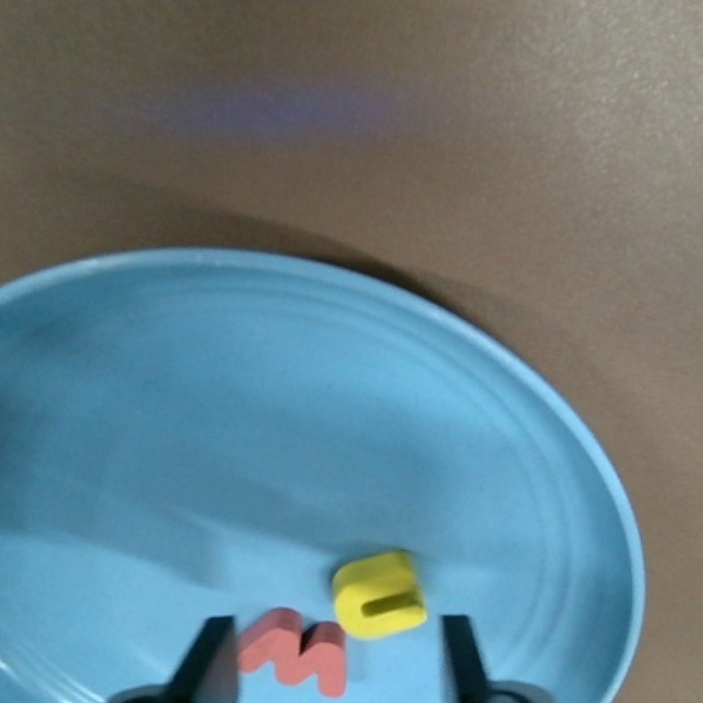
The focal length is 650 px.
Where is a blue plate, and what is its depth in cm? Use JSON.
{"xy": [93, 437], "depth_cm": 16.0}
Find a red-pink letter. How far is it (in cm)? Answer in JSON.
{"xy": [295, 649], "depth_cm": 18.9}
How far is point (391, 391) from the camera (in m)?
0.150
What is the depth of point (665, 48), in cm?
12.1
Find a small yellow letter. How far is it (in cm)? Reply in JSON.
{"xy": [378, 595], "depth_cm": 17.1}
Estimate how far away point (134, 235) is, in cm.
14.3
